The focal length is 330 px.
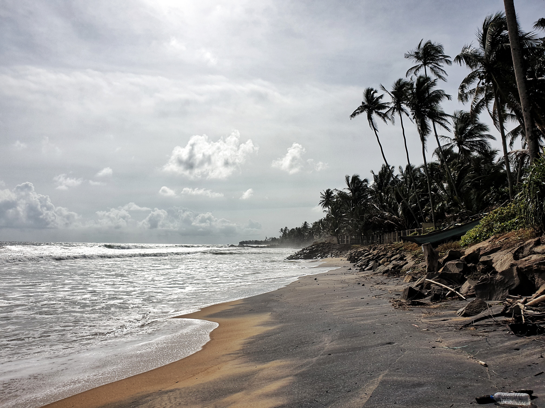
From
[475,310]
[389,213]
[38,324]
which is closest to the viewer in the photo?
[475,310]

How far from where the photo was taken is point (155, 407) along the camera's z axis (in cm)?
309

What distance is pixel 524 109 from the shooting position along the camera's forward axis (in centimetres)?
1097

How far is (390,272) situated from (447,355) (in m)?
9.32

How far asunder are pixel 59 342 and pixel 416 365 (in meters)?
5.41

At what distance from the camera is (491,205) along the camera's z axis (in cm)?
2269

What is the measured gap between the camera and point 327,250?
46.8m

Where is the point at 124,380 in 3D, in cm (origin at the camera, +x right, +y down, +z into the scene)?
(-172, 205, 386)

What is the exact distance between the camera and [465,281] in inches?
261

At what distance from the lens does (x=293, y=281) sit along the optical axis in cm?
1414

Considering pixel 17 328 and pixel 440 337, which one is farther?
pixel 17 328

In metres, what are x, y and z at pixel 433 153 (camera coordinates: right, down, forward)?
(19.03, -5.96, 39.31)

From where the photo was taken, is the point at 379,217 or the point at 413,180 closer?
the point at 413,180

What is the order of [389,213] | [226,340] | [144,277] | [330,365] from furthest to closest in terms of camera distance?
[389,213] → [144,277] → [226,340] → [330,365]

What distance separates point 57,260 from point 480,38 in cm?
3829

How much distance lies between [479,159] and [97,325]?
120 feet

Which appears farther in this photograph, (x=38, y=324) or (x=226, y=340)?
(x=38, y=324)

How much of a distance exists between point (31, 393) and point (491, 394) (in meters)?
4.44

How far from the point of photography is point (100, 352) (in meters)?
4.91

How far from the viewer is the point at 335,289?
10109mm

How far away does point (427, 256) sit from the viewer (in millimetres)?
8719

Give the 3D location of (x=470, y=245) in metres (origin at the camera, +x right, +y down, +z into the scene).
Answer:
(7.11, 1.48, 11.96)

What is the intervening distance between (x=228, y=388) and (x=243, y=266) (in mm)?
22449
